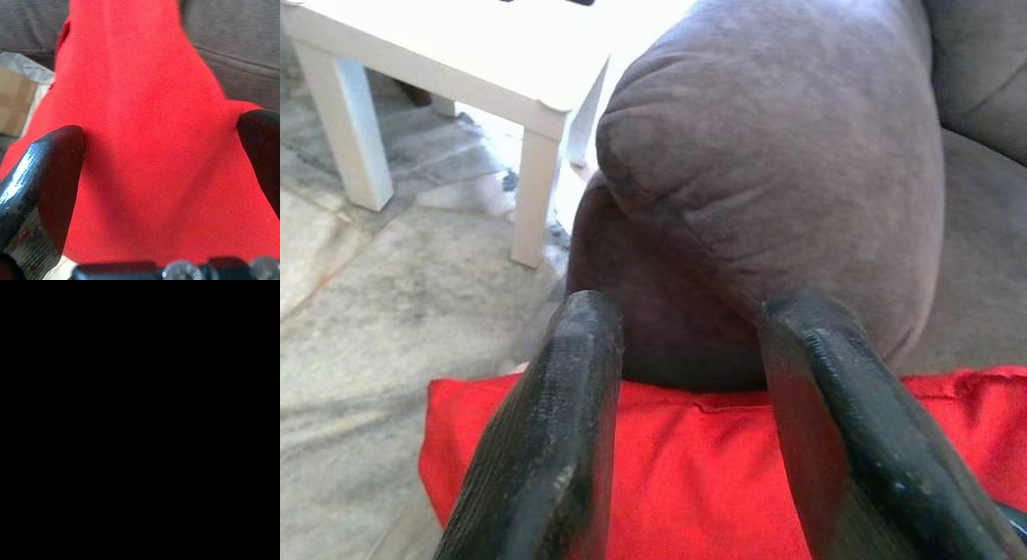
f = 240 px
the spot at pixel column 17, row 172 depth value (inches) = 2.5
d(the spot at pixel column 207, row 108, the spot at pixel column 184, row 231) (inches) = 2.1
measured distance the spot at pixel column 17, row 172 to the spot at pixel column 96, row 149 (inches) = 1.6
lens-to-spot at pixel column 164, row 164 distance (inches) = 3.8
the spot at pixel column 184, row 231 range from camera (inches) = 3.9
